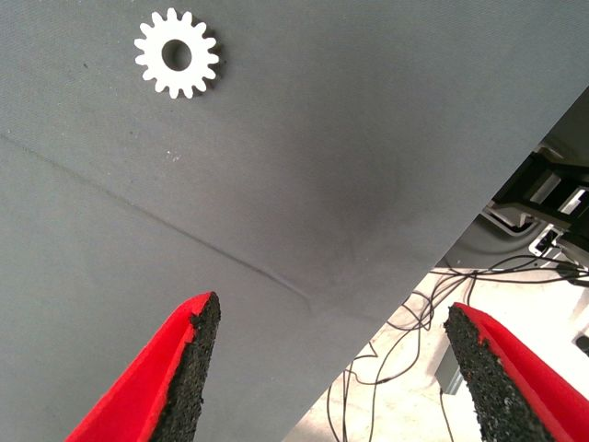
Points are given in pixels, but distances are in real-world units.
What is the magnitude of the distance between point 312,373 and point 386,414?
1.467 m

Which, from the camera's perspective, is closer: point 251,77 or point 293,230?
point 251,77

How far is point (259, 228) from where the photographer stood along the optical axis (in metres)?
0.243

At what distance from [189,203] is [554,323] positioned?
65.49 inches

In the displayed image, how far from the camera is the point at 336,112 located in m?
0.219

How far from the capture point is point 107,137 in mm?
215

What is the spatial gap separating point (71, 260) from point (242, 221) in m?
0.120

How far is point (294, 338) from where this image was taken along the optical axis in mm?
276

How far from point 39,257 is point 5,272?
0.088 ft

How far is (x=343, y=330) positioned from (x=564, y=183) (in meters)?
0.727

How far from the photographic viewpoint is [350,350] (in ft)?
0.935

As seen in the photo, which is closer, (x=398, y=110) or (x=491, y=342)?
(x=491, y=342)

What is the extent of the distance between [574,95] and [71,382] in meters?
0.412

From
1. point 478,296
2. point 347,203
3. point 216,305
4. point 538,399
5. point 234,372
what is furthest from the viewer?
point 478,296

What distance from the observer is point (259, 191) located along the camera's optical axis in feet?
0.766

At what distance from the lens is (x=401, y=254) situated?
25.6 centimetres

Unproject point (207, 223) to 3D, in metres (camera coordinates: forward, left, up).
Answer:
(0.239, 0.062, 0.001)

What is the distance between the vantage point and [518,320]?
4.598 ft

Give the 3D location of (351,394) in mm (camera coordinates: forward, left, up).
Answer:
(1472, -208, -703)

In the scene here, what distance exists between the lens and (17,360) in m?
0.268

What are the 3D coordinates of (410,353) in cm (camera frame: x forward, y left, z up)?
(142.5, -44.1, -51.4)

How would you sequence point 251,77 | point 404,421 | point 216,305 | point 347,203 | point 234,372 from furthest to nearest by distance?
point 404,421
point 234,372
point 347,203
point 251,77
point 216,305

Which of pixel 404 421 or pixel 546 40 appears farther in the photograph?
pixel 404 421
